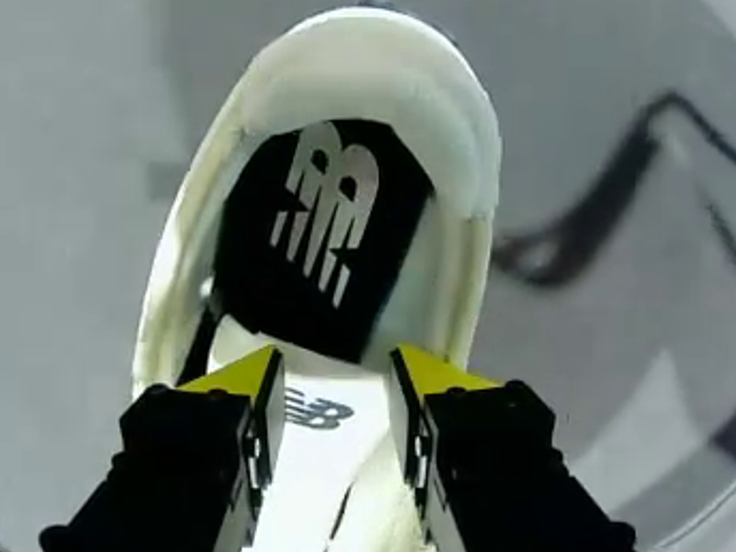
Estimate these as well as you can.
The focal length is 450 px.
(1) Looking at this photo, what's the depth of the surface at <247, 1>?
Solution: 6.1 inches.
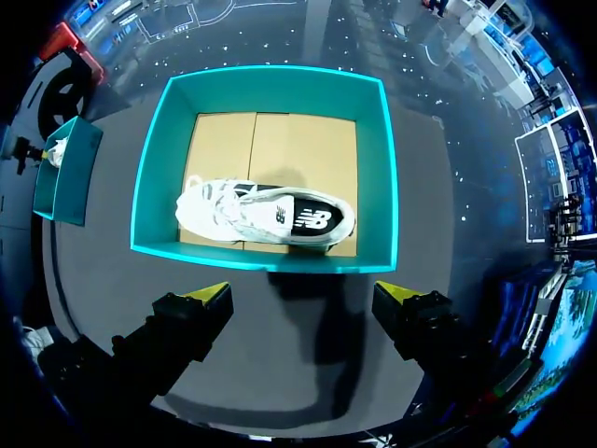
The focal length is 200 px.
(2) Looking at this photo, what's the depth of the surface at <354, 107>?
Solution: 13.3 inches.
